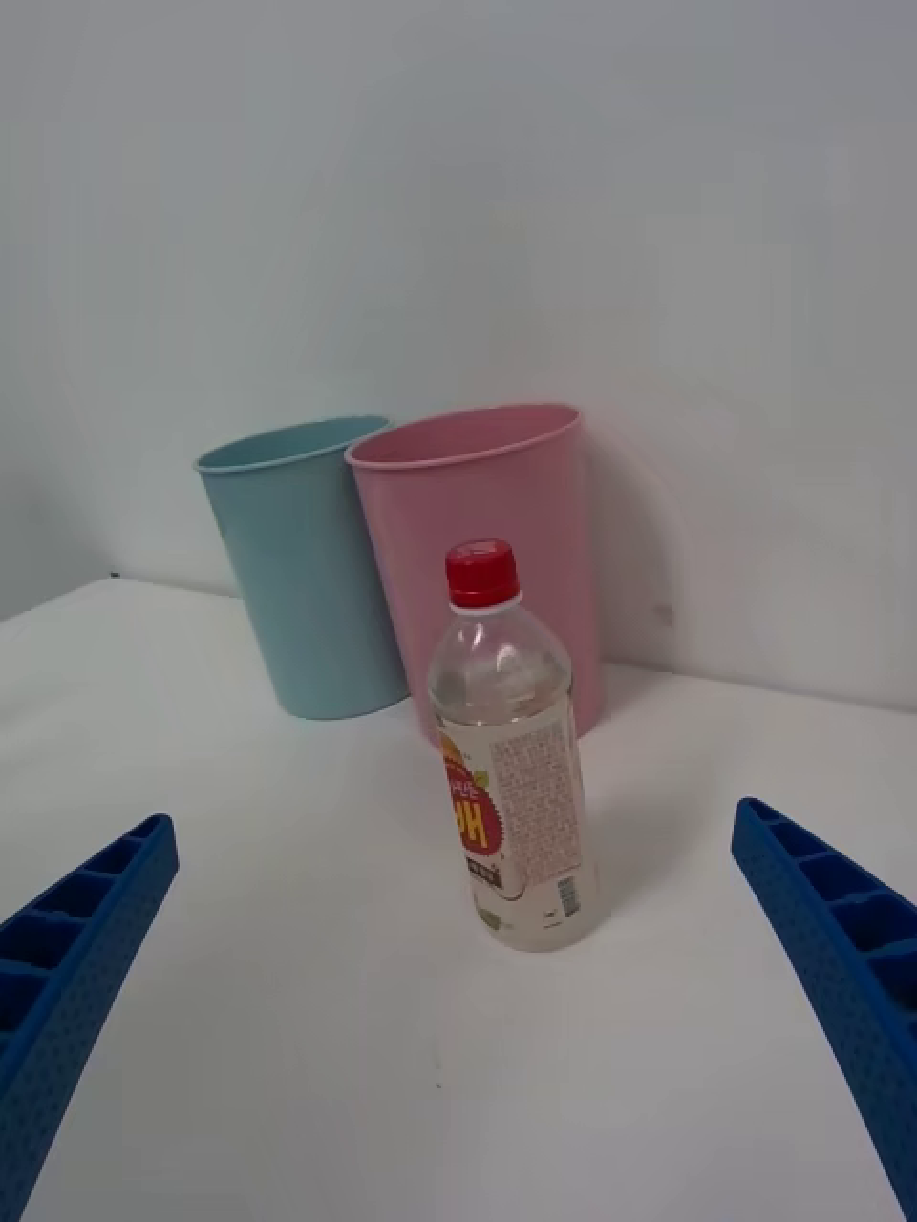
I'm about to grab the bottle. How wide is it?
Answer: 63 mm
